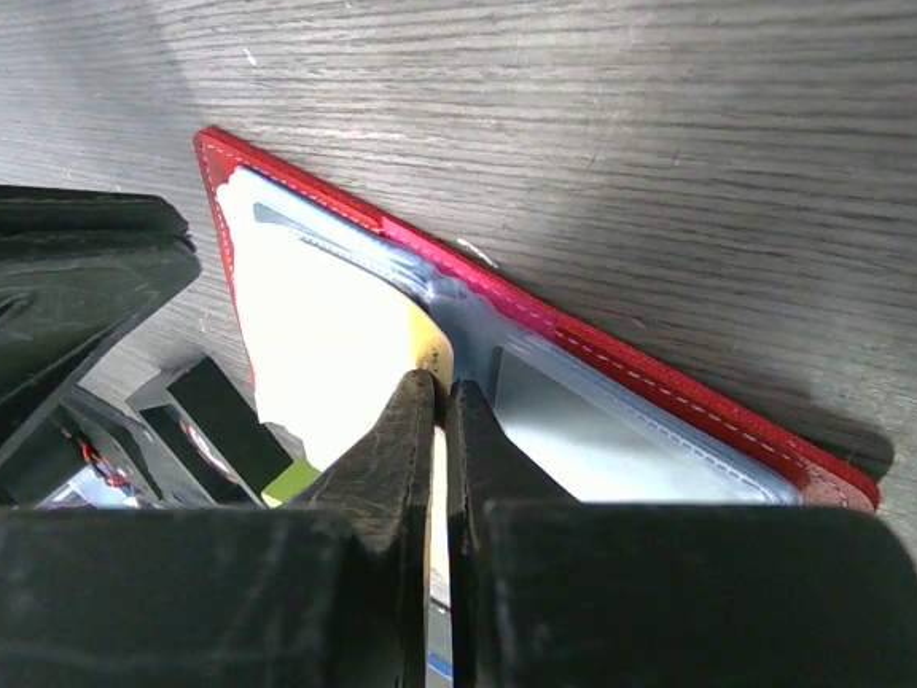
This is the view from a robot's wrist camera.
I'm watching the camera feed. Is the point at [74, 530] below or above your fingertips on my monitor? below
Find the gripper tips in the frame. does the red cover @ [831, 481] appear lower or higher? lower
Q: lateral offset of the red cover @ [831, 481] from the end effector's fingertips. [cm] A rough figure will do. right: 6 centimeters
